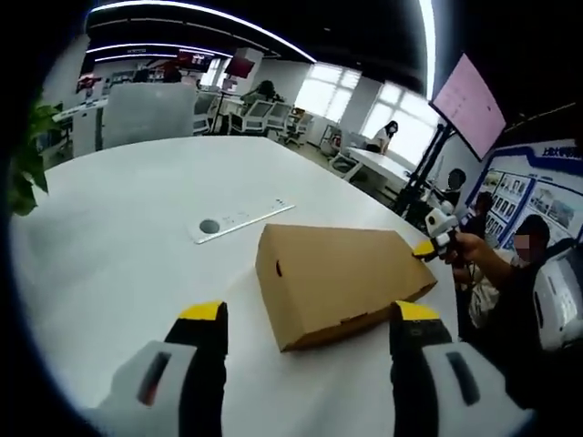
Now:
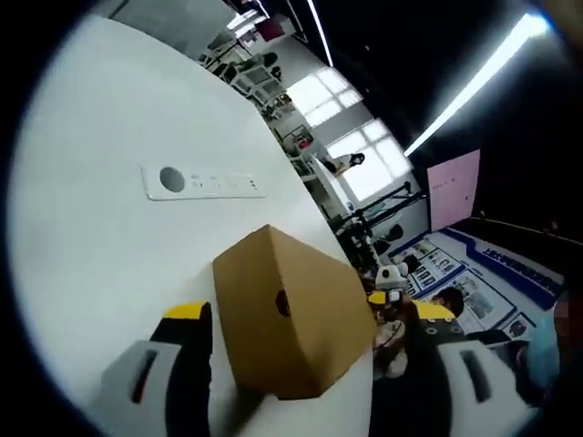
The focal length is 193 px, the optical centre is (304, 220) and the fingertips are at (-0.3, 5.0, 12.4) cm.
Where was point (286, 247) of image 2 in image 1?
[287, 235]
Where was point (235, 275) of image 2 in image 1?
[262, 267]
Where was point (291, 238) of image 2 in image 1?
[296, 226]
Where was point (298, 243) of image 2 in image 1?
[306, 228]
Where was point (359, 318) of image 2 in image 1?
[396, 273]
